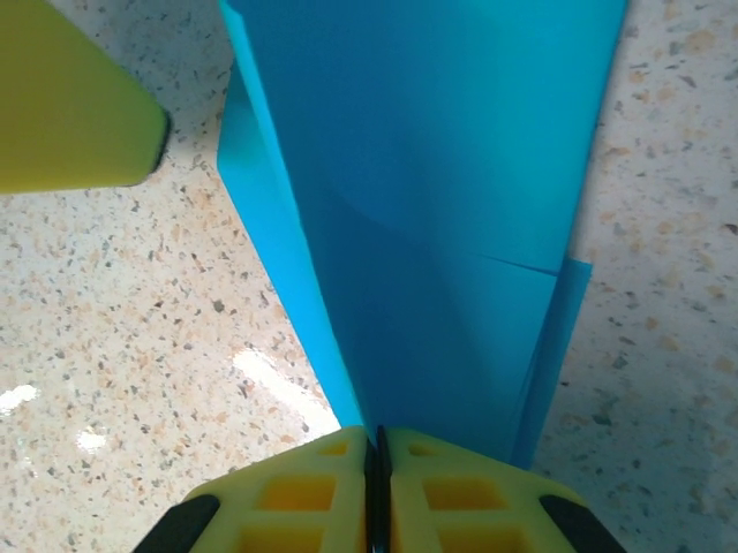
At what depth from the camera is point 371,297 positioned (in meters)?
0.106

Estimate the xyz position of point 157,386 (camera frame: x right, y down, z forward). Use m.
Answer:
(-0.064, 0.032, 0.135)

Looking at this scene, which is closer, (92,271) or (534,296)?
(534,296)

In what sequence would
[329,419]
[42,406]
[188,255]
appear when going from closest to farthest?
[329,419]
[188,255]
[42,406]

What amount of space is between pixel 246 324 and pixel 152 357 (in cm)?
3.6

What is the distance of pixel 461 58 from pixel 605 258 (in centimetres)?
5.3

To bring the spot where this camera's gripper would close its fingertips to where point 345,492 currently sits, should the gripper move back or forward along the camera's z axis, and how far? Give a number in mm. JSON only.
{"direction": "back", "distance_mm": 29}

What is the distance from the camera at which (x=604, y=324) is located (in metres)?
0.089

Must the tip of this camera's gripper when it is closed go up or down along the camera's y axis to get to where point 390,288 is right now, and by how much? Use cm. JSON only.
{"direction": "up", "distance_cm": 3.3}

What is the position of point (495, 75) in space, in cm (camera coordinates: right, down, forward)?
(2.7, -4.4, 9.7)

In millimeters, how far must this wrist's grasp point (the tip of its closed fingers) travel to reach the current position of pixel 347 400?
19

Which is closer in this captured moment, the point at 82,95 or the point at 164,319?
the point at 82,95

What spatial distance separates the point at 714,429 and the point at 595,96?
67 millimetres

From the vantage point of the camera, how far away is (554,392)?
0.092 m

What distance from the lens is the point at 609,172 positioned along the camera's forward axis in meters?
0.090

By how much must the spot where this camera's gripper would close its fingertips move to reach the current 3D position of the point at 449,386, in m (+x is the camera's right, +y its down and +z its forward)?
(0.016, -0.012, 0.006)

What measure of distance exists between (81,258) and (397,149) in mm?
116

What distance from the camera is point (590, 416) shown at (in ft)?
0.292

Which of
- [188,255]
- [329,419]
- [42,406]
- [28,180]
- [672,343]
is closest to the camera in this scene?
[28,180]

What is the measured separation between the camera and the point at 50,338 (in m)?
0.156

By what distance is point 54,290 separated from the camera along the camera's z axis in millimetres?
156

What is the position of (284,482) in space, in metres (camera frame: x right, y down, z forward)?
(-0.013, 0.031, 0.069)

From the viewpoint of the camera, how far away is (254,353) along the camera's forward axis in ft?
0.398

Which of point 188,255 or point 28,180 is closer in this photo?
point 28,180

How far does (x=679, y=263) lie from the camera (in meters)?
0.084

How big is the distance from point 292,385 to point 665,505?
3.29 inches
